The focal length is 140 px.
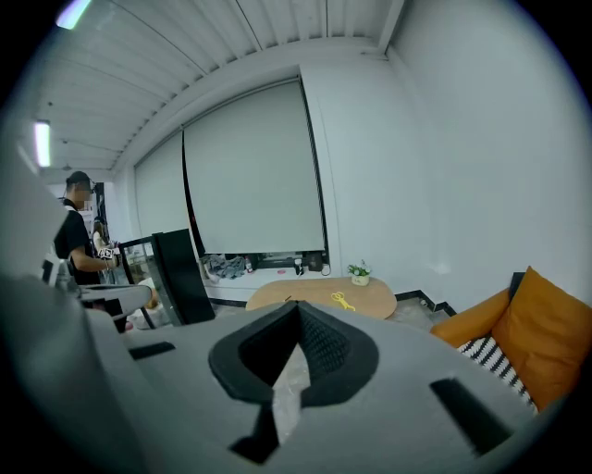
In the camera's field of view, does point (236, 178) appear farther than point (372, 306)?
Yes

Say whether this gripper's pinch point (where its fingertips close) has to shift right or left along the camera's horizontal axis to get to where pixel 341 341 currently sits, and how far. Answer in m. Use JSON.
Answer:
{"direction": "right", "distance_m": 0.029}

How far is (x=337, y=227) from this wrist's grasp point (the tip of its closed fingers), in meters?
1.12

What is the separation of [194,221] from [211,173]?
75.3 cm

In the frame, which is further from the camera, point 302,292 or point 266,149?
point 266,149

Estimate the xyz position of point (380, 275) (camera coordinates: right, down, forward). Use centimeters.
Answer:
(79.1, 40.1, 117.8)

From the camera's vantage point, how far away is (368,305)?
0.72 meters

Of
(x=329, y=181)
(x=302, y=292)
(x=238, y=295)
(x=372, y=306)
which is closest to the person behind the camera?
(x=372, y=306)

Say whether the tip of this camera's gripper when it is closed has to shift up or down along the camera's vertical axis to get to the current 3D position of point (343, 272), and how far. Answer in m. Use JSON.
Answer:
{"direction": "down", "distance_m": 0.316}

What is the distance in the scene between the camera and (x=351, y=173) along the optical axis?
1.07 metres

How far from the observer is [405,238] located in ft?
3.52

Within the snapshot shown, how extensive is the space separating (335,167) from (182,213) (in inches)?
82.24

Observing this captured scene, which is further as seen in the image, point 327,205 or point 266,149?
point 266,149

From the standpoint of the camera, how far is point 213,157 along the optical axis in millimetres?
1477

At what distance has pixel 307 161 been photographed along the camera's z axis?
1.25 m

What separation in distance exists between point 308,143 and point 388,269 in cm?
141.8

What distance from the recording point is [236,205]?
151.7 cm

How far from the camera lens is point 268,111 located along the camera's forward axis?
1228mm

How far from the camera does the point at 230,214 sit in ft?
5.12

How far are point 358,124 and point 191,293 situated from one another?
218.9cm

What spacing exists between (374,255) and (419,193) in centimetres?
70.1

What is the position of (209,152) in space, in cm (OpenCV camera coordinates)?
(-112.1, -103.5, 147.4)

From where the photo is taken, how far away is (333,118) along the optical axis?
1000 mm

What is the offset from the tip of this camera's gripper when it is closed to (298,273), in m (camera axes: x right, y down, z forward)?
(0.020, 0.359, 1.281)

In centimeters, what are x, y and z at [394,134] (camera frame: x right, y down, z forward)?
(84.9, -85.6, 91.9)

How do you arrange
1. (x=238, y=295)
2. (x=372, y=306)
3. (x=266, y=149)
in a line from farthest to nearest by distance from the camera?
(x=238, y=295) → (x=266, y=149) → (x=372, y=306)

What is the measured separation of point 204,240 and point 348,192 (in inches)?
74.95
